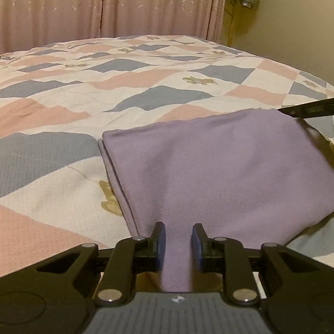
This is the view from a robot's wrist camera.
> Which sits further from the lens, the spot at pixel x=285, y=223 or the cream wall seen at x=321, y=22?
the cream wall seen at x=321, y=22
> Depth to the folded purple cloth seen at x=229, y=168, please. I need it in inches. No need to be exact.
7 inches
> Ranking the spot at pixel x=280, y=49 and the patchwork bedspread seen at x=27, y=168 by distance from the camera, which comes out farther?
the spot at pixel x=280, y=49
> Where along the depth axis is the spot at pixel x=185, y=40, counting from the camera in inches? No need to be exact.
48 inches
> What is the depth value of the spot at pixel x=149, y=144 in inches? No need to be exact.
8 inches
